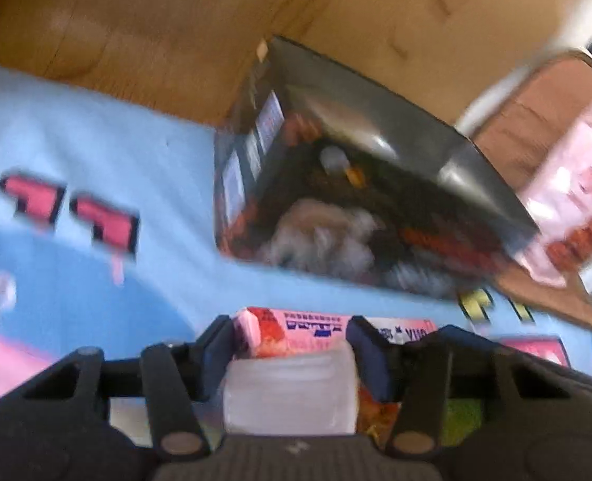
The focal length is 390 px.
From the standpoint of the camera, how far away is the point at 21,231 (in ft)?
0.453

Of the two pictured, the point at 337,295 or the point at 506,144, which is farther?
the point at 506,144

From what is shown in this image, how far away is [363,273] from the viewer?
0.716 feet

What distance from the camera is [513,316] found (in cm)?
30.7

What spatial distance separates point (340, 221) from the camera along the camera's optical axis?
18.5 cm

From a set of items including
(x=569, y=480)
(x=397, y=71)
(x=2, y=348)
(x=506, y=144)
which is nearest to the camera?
(x=569, y=480)

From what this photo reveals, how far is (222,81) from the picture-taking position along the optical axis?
269mm

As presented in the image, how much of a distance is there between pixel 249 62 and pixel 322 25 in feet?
0.201

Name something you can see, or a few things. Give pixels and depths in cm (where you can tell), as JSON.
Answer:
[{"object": "black open-topped box", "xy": [356, 200], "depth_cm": 17.7}, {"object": "translucent white container", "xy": [290, 395]}, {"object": "brown cushion", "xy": [545, 111], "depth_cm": 32.0}]

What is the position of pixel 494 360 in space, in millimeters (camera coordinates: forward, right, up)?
(87, 51, -31)

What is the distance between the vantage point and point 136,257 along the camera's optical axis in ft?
0.538

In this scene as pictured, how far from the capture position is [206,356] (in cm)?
11.0

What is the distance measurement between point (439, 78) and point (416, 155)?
16.4 cm

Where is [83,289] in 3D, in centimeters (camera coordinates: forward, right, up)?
(14.0, -8.5, -2.0)

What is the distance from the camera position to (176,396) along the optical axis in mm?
77

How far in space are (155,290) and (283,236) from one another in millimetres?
65

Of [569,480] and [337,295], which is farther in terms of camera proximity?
[337,295]

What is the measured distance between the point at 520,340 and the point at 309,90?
26.6 cm
